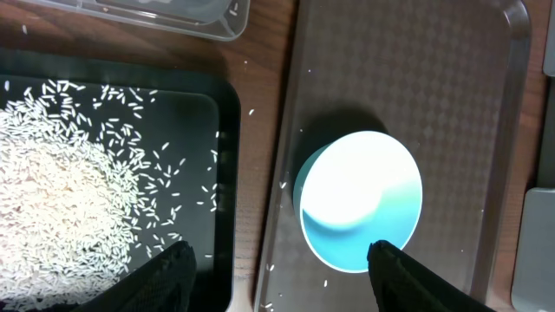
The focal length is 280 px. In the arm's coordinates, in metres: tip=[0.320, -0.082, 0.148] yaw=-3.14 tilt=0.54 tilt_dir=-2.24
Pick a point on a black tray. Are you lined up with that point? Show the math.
Black tray: at (195, 108)
Going straight down, the gripper lands at: (215, 188)
Offset right in the picture ≈ -0.016 m
Offset up in the picture ≈ 0.066 m
Picture right, in the arm's axes = (cos(yaw), sin(yaw)) = (cos(-3.14), sin(-3.14)) = (-1.000, -0.002)
Picture up, in the arm's axes = (-sin(yaw), cos(yaw)) = (0.002, -1.000)
Move = offset right · picture right + offset up · picture up = -0.016 · (-1.000, -0.002) + 0.066 · (0.002, -1.000) = (0.016, -0.066) m
Goal = tip + move = (0.320, -0.082) + (0.016, -0.066) = (0.336, -0.148) m
Distance to move = √(0.016² + (-0.066)²) = 0.068 m
Lined up (within 0.02 m)? 0.068 ≥ 0.02, so no
